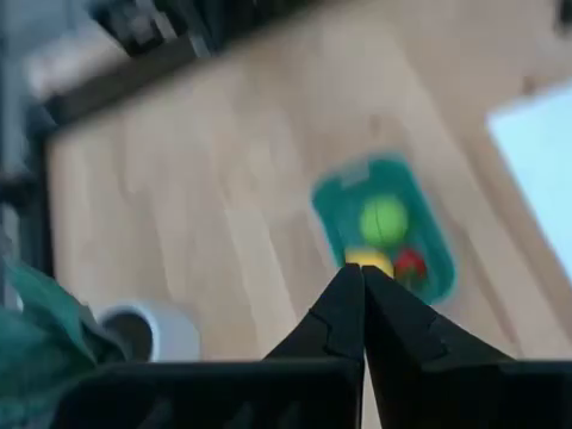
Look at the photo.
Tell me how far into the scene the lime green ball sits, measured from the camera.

I'd estimate 40.0 cm.

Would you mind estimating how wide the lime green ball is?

About 4.9 cm, judging by the image.

